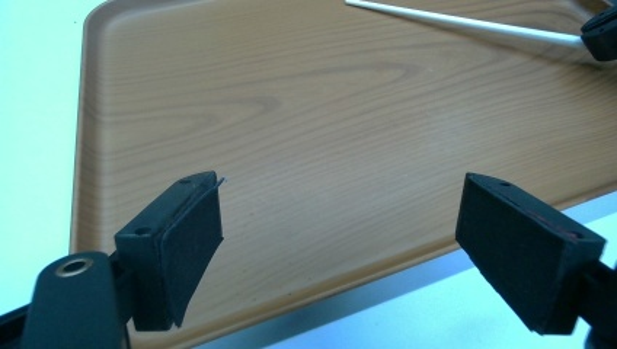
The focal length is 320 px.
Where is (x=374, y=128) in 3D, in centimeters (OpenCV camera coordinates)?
(4.0, -2.8, 19.2)

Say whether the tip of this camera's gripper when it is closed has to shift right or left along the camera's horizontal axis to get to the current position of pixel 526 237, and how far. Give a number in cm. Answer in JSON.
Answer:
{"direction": "right", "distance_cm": 4.1}

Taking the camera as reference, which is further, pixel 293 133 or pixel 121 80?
pixel 121 80

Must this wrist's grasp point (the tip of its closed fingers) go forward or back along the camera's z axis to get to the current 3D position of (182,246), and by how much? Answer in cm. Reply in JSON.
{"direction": "back", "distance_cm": 3.9}

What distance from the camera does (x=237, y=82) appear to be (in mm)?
214

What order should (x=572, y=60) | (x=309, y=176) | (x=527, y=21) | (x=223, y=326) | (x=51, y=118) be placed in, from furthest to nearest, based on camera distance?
(x=527, y=21) → (x=572, y=60) → (x=51, y=118) → (x=309, y=176) → (x=223, y=326)

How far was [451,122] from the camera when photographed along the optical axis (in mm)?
195

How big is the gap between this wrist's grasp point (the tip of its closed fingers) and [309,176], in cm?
6.2

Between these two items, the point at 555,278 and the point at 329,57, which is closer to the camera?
the point at 555,278

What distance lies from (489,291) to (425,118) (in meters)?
0.104

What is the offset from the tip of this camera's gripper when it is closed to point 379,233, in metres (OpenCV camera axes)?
(0.026, 0.022, 0.044)

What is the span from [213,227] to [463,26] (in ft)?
0.817

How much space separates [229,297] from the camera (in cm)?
14.2

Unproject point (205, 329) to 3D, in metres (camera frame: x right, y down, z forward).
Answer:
(-0.044, 0.066, 0.134)

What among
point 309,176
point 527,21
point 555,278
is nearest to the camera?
point 555,278

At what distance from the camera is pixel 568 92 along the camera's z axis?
0.208 meters

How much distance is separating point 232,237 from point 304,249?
0.037m

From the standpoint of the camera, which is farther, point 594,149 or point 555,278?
point 594,149

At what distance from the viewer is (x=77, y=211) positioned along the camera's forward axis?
154 millimetres

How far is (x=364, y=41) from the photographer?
9.27 inches

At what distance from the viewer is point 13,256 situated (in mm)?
153

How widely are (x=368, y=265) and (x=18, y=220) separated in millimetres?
181

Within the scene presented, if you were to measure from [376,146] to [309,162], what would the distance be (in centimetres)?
4.1

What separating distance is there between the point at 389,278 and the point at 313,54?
0.161 m

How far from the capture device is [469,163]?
0.179 m

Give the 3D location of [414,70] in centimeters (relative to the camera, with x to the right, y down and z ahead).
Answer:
(7.3, -7.3, 21.9)

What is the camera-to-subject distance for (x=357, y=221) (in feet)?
0.528
